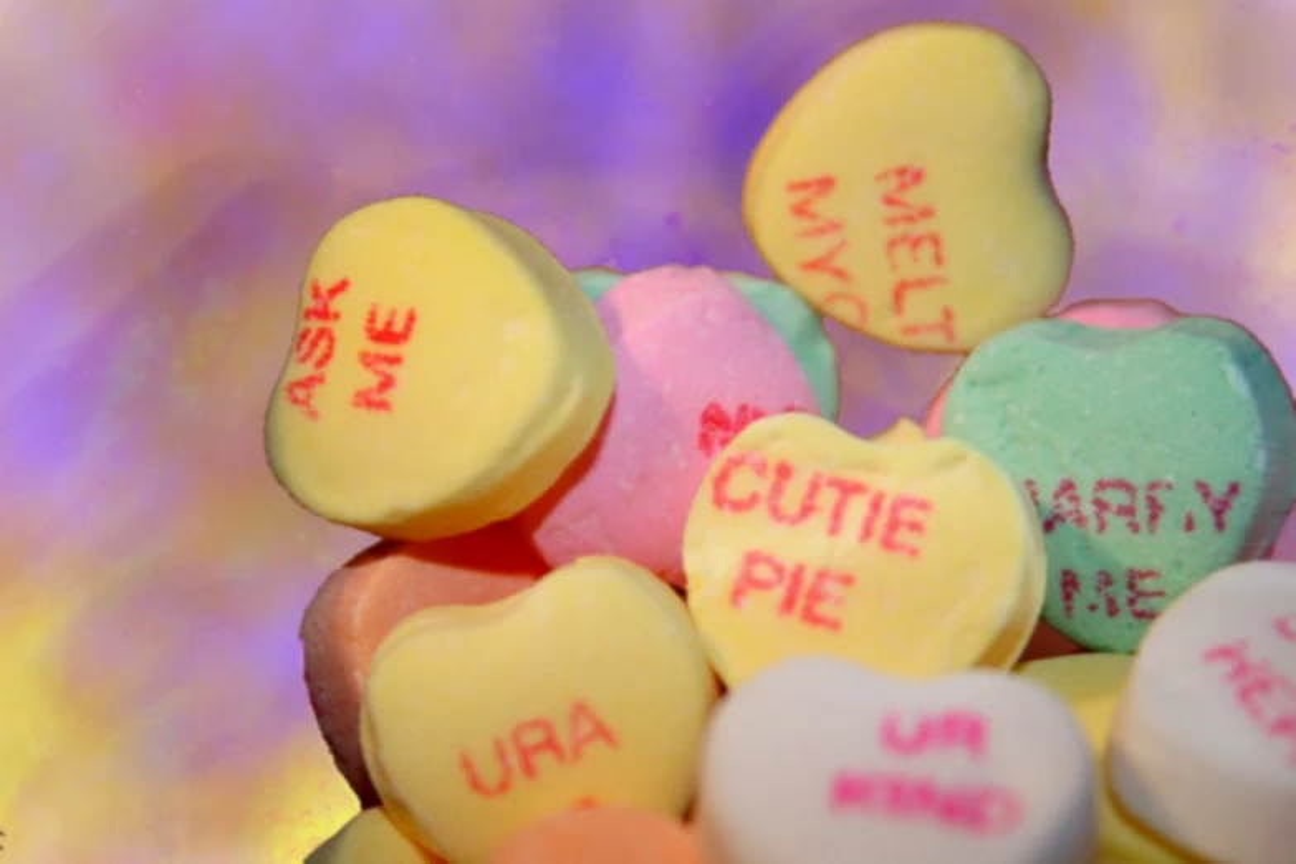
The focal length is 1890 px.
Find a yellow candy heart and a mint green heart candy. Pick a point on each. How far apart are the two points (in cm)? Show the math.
Yellow candy heart: pixel (859, 553), depth ≈ 9.3 cm
Mint green heart candy: pixel (777, 313), depth ≈ 11.2 cm
Gap in the image plane ≈ 1.3 cm
Depth gap = 11.2 - 9.3 = 1.9 cm
Distance = √(gap in the image plane² + depth gap²) = √(1.3² + 1.9²) = 2.3 cm
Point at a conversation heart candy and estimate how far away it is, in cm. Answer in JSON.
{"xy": [894, 770], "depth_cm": 8.0}
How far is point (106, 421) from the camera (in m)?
0.12
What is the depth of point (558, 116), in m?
0.12
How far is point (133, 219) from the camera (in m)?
0.12
